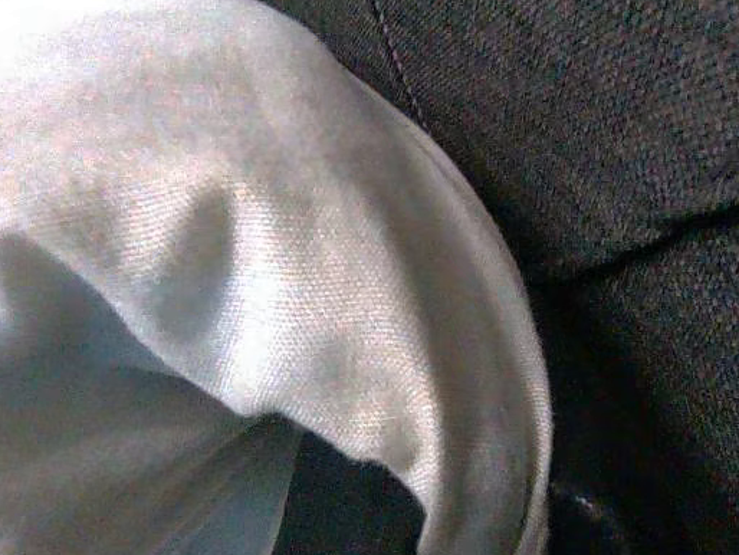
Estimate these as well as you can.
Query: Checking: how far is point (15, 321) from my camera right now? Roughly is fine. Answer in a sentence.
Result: Point (15, 321) appears at a camera distance of 6 centimetres.
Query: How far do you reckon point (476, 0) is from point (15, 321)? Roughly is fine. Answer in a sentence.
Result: The real-world distance between point (476, 0) and point (15, 321) is approximately 6 centimetres.
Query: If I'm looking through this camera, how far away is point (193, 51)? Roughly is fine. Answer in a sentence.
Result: Point (193, 51) sits 6 centimetres from the camera.
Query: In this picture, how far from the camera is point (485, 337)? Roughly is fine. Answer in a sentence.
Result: The depth of point (485, 337) is 6 centimetres.
